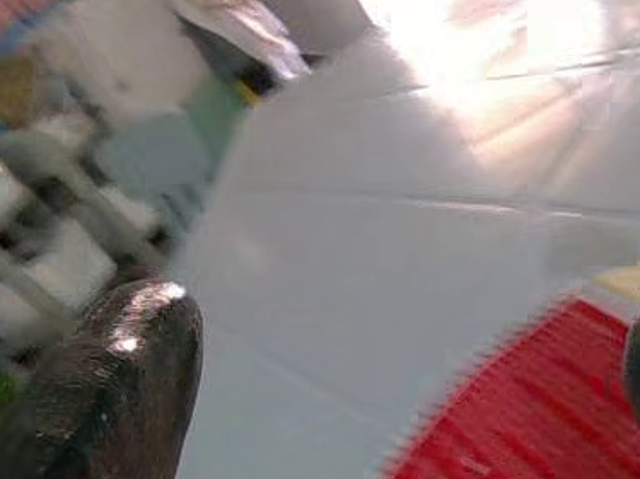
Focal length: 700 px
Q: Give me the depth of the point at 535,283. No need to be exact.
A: 22 cm
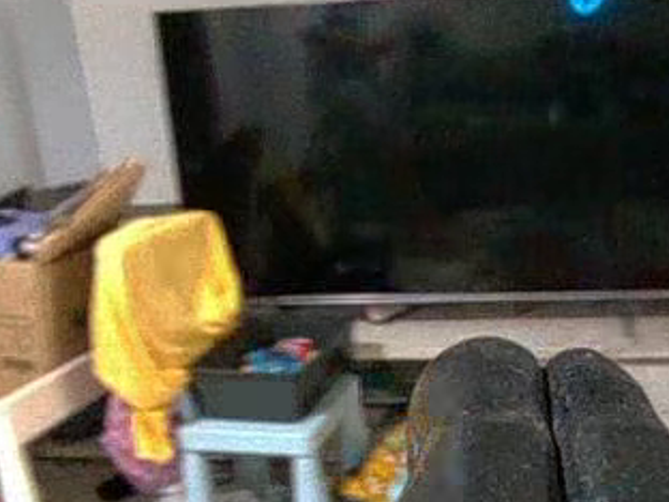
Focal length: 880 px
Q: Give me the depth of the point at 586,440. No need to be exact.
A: 7 cm
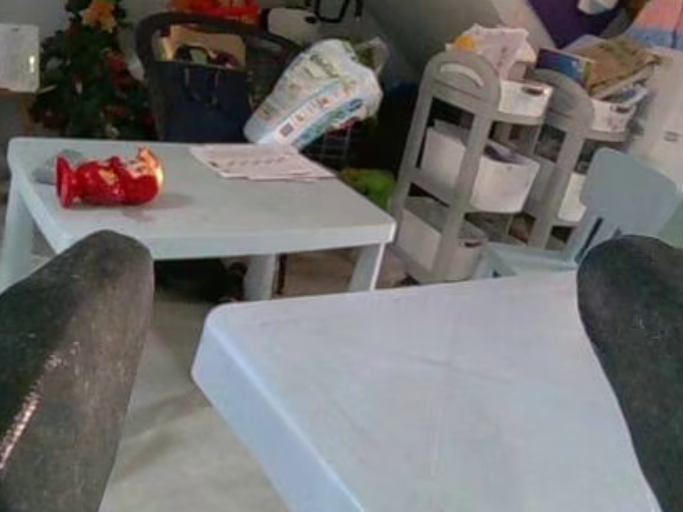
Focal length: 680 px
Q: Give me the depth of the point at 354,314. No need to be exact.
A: 47 cm
